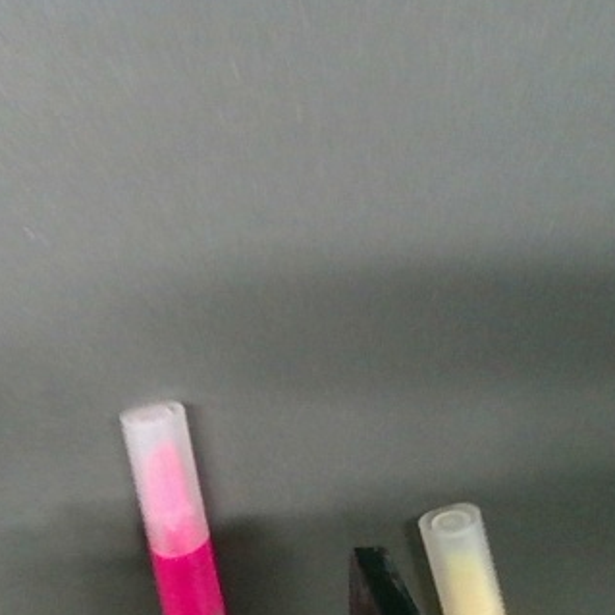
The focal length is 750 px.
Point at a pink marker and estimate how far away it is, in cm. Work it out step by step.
Pixel: (155, 430)
Edge pixels: (160, 600), (218, 588)
Size in pixels = √((218 - 160)² + (600 - 588)²) = 59 px
Real size ≈ 1.5 cm
Distance from the camera = focal length · real size / size in pixels = 750 · 1.5 / 59 = 19.1 cm
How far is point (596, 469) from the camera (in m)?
0.194
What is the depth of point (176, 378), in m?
0.190
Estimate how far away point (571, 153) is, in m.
0.178
